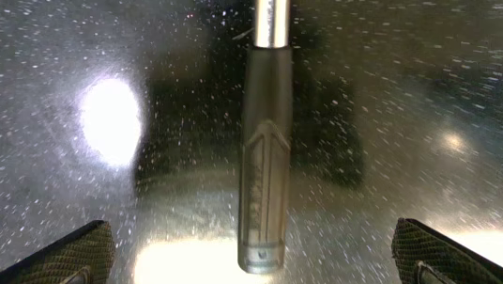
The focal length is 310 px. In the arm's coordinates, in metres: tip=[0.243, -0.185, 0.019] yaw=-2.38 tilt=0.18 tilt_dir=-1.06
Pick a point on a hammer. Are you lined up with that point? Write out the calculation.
Hammer: pixel (265, 165)
Where the gripper would land: (253, 213)
Offset right in the image ~ 0.003 m
Offset up in the image ~ 0.018 m
Image right, in the arm's axes = (cos(yaw), sin(yaw)) = (cos(-2.38), sin(-2.38)) = (-0.724, -0.690)
Image up, in the arm's axes = (-sin(yaw), cos(yaw)) = (0.690, -0.724)
Move = offset right * image right + offset up * image up = 0.003 * (-0.724, -0.690) + 0.018 * (0.690, -0.724) = (0.010, -0.015) m
Goal = tip + move = (0.243, -0.185) + (0.010, -0.015) = (0.253, -0.200) m
Length of the move = sqrt(0.010**2 + (-0.015)**2) = 0.018 m
Lined up (within 0.02 m)? 0.018 < 0.02, so yes
